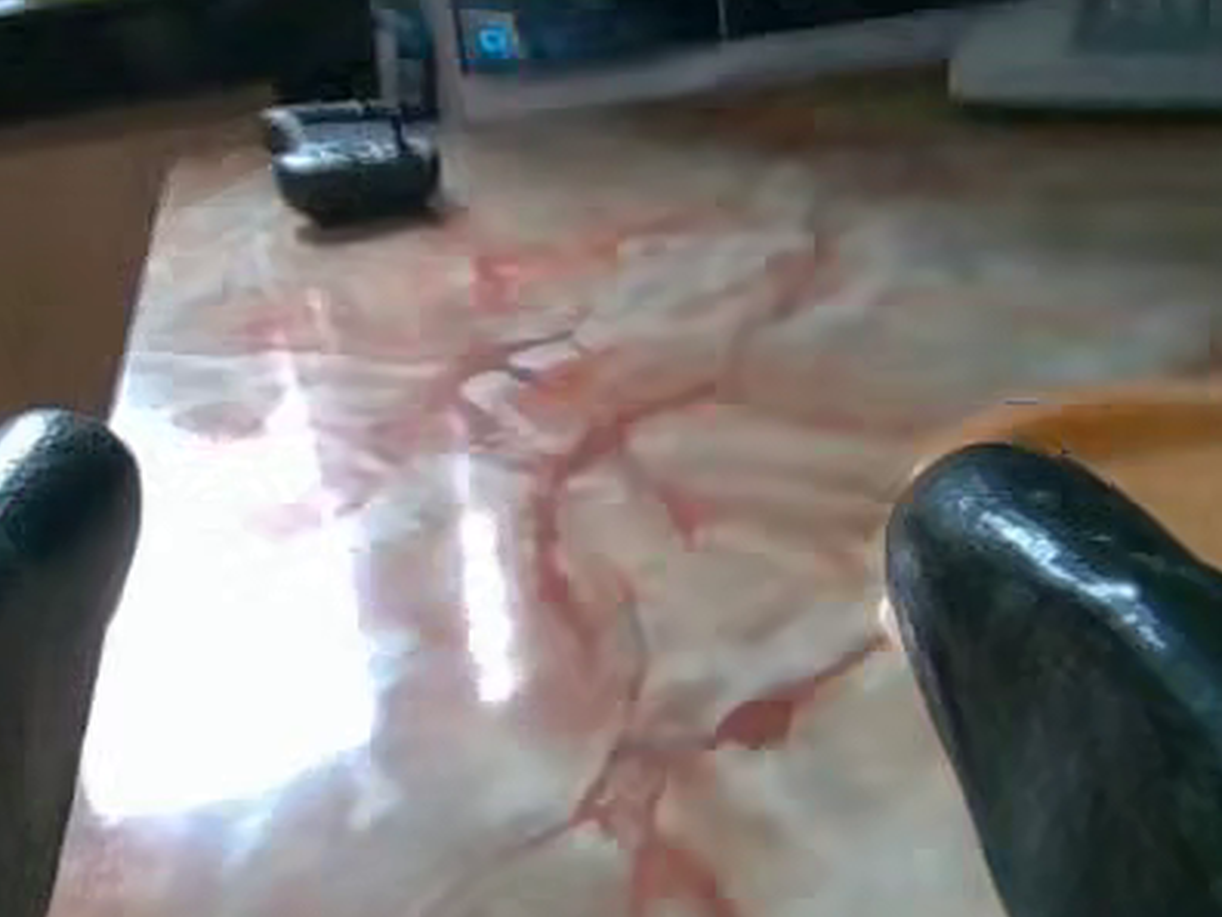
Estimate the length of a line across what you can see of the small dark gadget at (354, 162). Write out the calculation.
True size: about 8.3 cm
Edges: (275, 171), (438, 153)
Size in pixels = sqrt((438 - 275)^2 + (171 - 153)^2) = 164 px
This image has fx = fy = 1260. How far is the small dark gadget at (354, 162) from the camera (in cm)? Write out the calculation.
Distance = focal length * true size / size in pixels = 1260 * 8.3 / 164 = 63.8 cm
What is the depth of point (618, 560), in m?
0.314
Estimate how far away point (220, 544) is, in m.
0.339
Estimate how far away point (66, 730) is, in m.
0.090
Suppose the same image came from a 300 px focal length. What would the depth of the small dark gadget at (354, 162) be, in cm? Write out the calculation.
Distance = focal length * true size / size in pixels = 300 * 8.3 / 164 = 15.2 cm
